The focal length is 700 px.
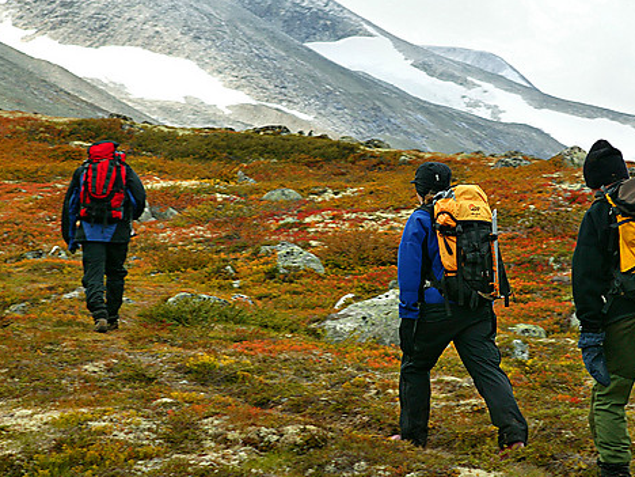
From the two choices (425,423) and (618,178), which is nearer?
(618,178)

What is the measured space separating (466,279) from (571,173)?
31533mm

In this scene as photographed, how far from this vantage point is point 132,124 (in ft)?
178

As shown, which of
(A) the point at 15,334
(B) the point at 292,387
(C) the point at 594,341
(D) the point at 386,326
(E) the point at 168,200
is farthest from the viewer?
(E) the point at 168,200

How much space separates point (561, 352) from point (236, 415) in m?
6.55

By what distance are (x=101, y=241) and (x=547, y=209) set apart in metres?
20.5

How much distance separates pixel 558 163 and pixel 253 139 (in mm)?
20988

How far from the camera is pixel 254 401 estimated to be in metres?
8.28

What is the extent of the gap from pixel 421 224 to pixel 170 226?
2017 cm

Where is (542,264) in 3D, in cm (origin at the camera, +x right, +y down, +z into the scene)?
(671, 77, 2042)

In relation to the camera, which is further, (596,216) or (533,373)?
(533,373)

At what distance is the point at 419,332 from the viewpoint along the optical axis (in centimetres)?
668

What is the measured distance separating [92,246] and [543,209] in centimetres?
2047

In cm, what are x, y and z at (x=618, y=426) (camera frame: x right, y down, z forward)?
(236, 147, 534)

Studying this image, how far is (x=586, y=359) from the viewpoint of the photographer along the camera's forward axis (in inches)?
215

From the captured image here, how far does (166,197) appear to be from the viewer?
30.8 metres

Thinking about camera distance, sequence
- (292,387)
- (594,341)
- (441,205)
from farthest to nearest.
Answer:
(292,387), (441,205), (594,341)

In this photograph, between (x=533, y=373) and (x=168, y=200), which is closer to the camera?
(x=533, y=373)

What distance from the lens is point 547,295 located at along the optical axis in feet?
56.3

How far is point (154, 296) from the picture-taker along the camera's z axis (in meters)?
15.0

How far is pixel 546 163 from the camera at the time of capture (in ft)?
128

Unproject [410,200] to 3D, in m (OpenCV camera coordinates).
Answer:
(3.98, -1.62, 29.45)

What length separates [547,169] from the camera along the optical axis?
1470 inches
